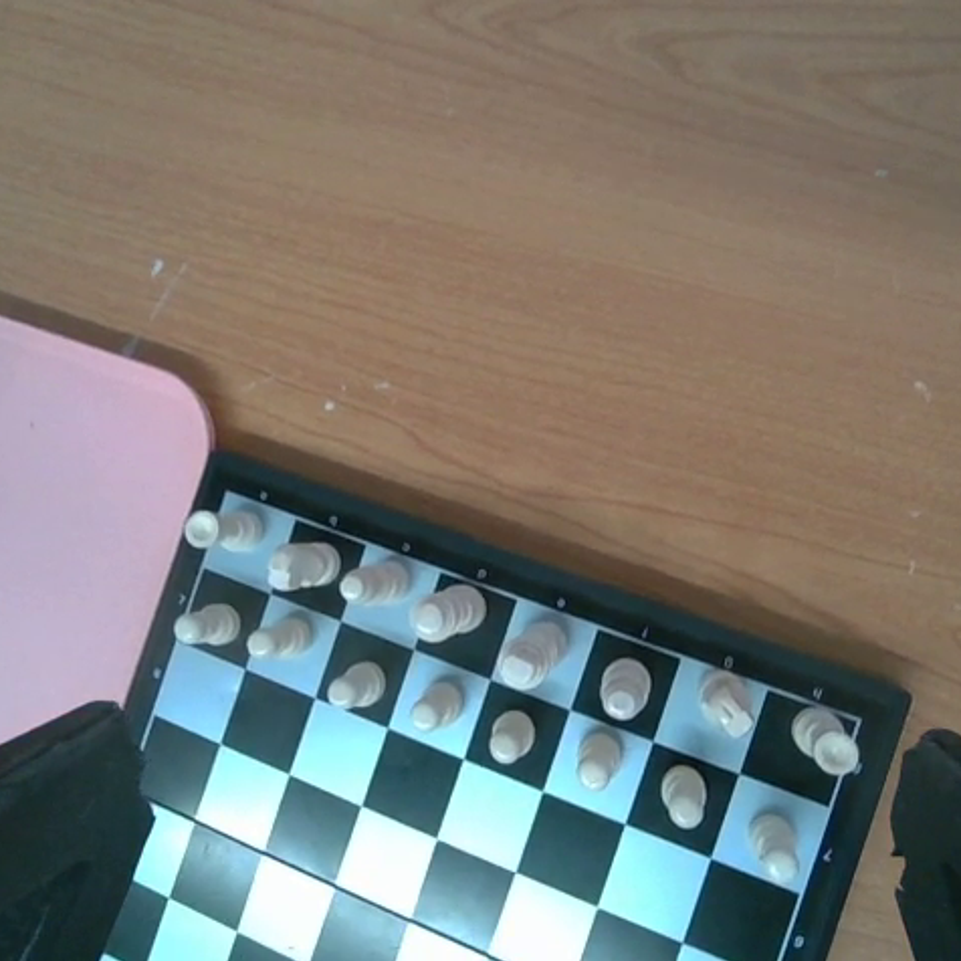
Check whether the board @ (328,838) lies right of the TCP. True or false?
False.
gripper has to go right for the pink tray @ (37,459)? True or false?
False.
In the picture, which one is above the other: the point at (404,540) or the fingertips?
The point at (404,540).
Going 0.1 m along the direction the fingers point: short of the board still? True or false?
True.
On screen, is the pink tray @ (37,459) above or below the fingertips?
Above.
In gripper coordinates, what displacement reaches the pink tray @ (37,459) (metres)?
left 0.221; down 0.072; forward 0.248
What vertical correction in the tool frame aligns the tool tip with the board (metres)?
down 0.183
